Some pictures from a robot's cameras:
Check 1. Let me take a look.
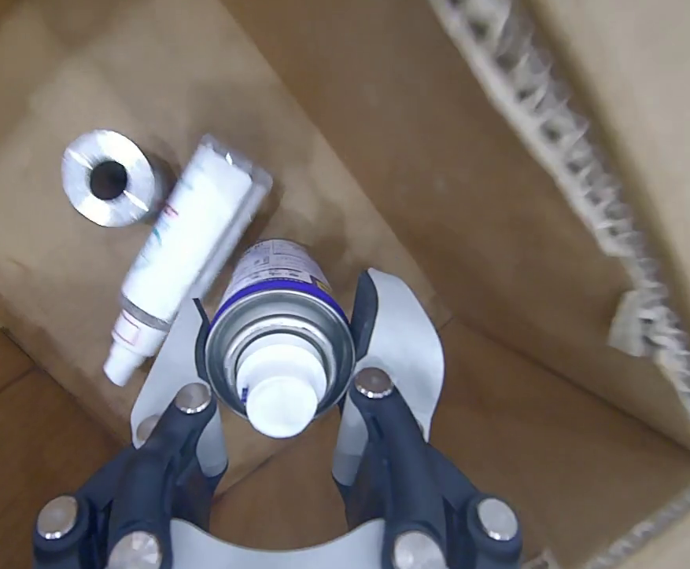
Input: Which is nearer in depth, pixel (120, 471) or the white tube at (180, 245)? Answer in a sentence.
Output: Pixel (120, 471) sits closer.
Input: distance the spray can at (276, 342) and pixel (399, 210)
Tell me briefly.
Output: About 118 millimeters, straight-line.
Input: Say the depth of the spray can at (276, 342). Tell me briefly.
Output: 90 millimeters or so.
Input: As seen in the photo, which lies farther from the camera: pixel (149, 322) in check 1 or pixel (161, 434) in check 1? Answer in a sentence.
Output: Pixel (149, 322) in check 1 is more distant.
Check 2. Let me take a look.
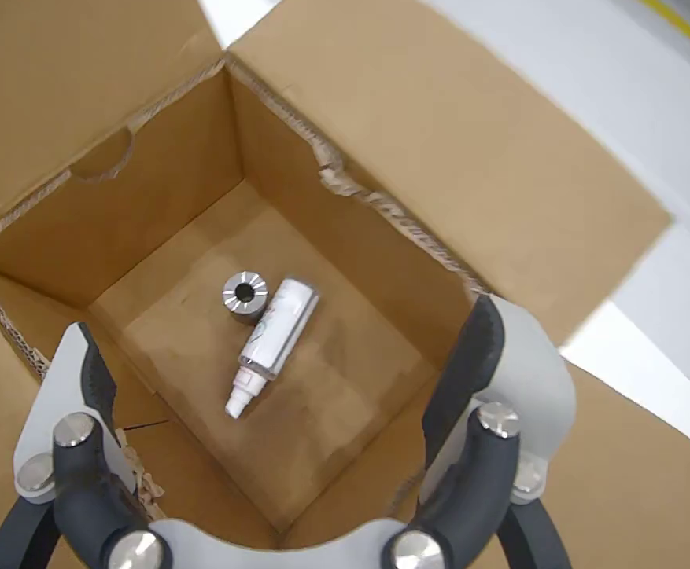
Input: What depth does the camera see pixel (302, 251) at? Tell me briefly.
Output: About 396 millimeters.
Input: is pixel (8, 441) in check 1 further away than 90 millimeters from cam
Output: yes
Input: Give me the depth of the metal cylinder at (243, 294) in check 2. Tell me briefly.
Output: 335 millimeters from the camera.
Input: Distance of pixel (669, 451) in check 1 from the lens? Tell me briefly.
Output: 117 millimeters.
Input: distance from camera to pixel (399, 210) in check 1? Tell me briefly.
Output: Maybe 188 millimeters.
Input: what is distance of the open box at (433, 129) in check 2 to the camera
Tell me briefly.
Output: Looks like 262 millimeters.
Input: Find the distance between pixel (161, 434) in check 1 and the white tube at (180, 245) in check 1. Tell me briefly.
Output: About 116 millimeters, straight-line.
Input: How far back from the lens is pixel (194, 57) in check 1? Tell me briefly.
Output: Maybe 190 millimeters.
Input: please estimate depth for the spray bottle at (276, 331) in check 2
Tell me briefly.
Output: Close to 331 millimeters.
